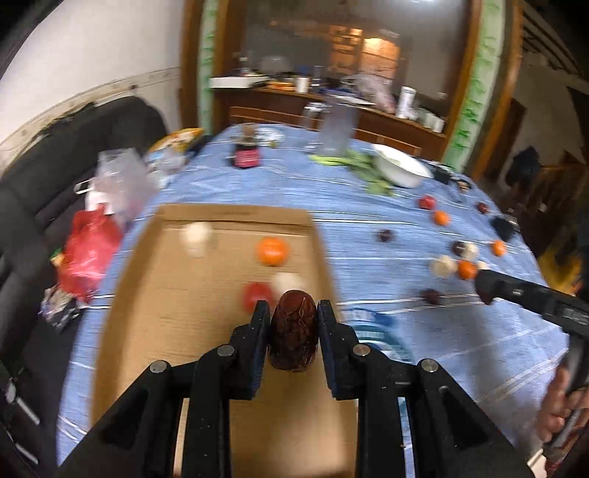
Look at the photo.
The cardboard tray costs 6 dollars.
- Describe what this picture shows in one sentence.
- A black gripper holds a wrinkled brown date-like item above a table with a blue patterned cloth, where small round items lie in a cardboard tray and scattered around it.
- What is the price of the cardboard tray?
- 6 dollars
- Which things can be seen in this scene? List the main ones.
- There is a black gripper, a wrinkled brown item, a cardboard tray, small round items, a white bowl, a pitcher, leafy greens, plastic bags, a black sofa and a table with a blue cloth.
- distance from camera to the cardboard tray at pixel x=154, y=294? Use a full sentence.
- The camera sees the cardboard tray at pixel x=154, y=294 at a depth of 20.3 centimetres.
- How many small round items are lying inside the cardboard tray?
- Four items
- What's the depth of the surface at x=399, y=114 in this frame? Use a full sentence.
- The distance between the lens and the surface at x=399, y=114 is 82.8 centimetres.
